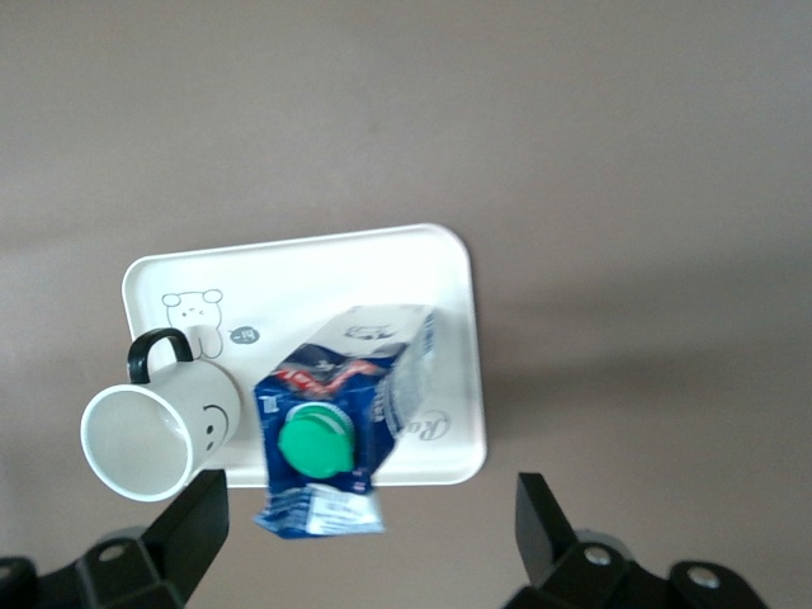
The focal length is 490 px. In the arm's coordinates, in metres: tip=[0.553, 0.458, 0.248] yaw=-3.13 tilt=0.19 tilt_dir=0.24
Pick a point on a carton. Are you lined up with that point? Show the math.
Carton: pixel (336, 419)
Going straight down, the gripper lands at: (448, 332)
Error right in the picture ≈ -0.032 m
Error up in the picture ≈ -0.001 m
Picture right, in the arm's axes = (cos(yaw), sin(yaw)) = (cos(-3.13), sin(-3.13)) = (-1.000, -0.012)
Picture up, in the arm's axes = (-sin(yaw), cos(yaw)) = (0.012, -1.000)
Move = error right × picture right + error up × picture up = -0.032 × (-1.000, -0.012) + (-0.001) × (0.012, -1.000) = (0.032, 0.001) m
New position = tip + move = (0.553, 0.458) + (0.032, 0.001) = (0.585, 0.459) m
Length of the move = √(0.032² + 0.001²) = 0.032 m
Lined up (within 0.02 m)? 0.032 ≥ 0.02, so no
